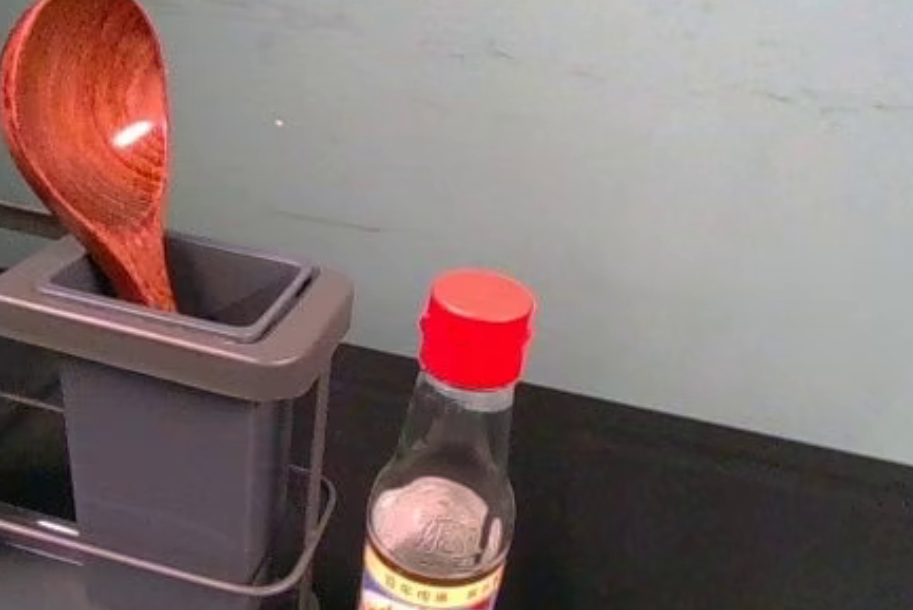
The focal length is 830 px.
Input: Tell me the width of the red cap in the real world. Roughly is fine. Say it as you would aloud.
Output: Twenty-nine millimetres.
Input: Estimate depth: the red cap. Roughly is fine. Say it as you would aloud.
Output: Two hundred fifteen millimetres.
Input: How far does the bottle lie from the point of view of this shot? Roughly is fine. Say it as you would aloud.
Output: Two hundred forty-three millimetres.
